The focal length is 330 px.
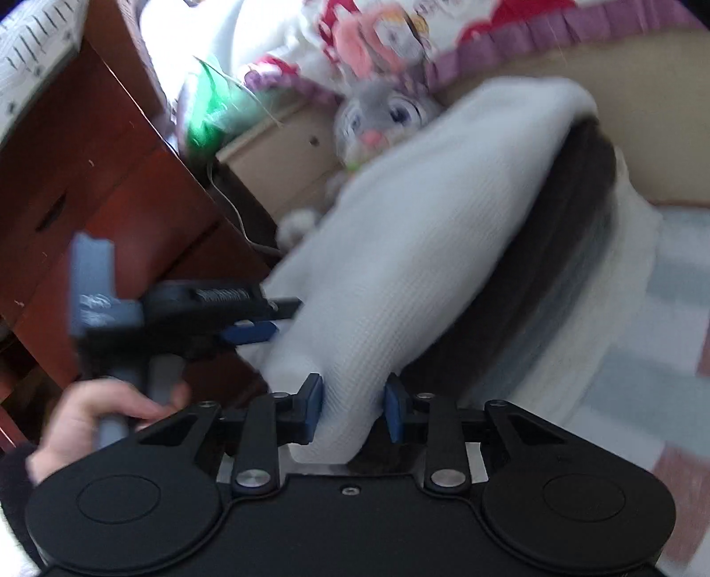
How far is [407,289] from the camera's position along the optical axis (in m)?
0.130

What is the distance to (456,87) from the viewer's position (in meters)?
0.383

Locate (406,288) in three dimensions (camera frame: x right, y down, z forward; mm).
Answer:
(22, -8, 130)

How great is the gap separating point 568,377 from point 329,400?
245 millimetres

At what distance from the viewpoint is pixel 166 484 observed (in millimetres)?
50

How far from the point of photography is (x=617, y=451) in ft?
0.565

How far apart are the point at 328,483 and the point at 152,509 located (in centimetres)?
3.4

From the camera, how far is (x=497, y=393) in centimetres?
23.7

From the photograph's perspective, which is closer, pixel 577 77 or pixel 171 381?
pixel 171 381

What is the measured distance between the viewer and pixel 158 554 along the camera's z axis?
33 mm

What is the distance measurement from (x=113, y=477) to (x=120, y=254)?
0.414m

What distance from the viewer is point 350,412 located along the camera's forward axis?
0.396 ft

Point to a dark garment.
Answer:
(555,249)

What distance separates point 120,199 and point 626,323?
609 millimetres

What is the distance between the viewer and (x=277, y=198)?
67.7 cm

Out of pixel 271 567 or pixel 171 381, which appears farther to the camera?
pixel 171 381

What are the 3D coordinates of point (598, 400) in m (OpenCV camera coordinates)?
(0.213, 0.079, 0.218)

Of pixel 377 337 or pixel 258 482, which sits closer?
pixel 258 482
